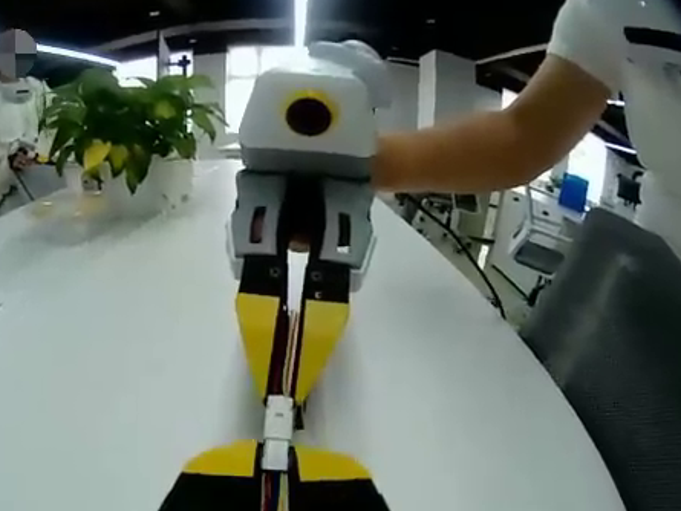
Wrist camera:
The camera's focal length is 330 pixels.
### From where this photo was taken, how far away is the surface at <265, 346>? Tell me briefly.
The range from the camera to the surface at <265, 346> is 5.3 in.

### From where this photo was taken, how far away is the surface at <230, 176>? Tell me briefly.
The range from the camera to the surface at <230, 176> is 41.7 in.

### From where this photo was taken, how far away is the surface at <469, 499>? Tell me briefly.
The range from the camera to the surface at <469, 499> is 5.3 in.

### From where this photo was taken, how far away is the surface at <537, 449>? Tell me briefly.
The range from the camera to the surface at <537, 449> is 6.6 in.

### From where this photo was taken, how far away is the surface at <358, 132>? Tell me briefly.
The range from the camera to the surface at <358, 132> is 6.4 in.

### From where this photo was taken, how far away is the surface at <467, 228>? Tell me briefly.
The range from the camera to the surface at <467, 228> is 150.6 in.

